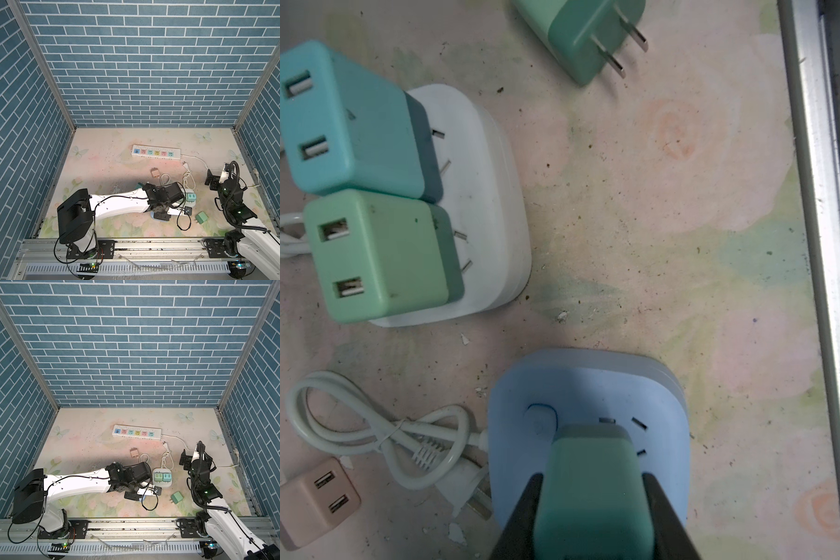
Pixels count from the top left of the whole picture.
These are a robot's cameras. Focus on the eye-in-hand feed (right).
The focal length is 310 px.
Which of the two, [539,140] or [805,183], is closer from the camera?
[805,183]

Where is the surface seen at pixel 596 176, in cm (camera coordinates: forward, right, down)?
(15.6, 1.9, -4.7)

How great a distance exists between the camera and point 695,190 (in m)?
0.143

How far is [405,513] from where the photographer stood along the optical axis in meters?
0.217

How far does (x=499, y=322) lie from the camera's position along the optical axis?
0.179 meters

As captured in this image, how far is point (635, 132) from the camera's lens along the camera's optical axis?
0.489ft

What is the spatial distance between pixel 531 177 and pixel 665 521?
0.481 ft

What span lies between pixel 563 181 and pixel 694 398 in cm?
12.3

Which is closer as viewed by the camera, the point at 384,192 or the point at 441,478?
the point at 384,192

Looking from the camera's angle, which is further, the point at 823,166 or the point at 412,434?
the point at 412,434

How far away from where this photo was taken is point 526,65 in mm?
162

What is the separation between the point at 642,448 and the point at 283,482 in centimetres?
28.2

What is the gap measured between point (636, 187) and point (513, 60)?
0.279 ft

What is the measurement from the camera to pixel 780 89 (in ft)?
0.425

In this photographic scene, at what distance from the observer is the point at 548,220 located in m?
0.166

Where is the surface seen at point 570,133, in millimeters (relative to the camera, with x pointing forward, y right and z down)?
(159, 6, -66)

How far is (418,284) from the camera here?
0.122 m
